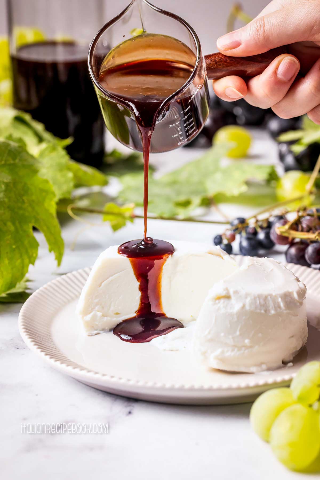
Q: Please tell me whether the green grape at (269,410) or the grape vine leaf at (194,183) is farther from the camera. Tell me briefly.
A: Looks like the grape vine leaf.
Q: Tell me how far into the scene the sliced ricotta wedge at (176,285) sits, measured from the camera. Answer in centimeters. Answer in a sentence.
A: I'd say 48 centimetres.
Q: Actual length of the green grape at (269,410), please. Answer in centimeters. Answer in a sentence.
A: I make the green grape at (269,410) about 2 centimetres.
